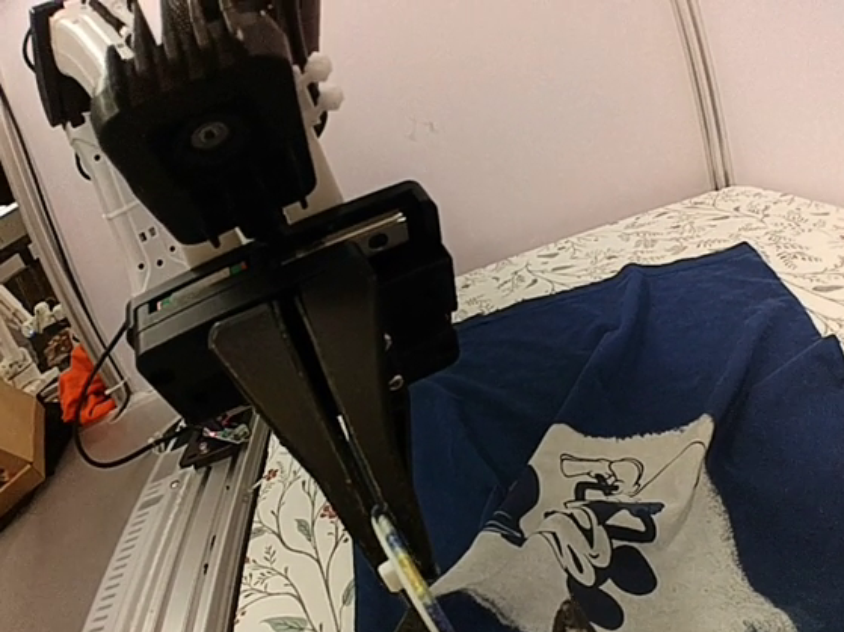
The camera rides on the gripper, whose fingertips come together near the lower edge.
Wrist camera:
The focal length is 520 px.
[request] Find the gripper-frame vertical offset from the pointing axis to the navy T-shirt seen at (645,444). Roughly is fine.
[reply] down: 8 centimeters
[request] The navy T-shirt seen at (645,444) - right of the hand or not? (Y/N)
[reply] Y
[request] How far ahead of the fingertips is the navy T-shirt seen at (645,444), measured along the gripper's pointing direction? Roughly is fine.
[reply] 18 centimeters
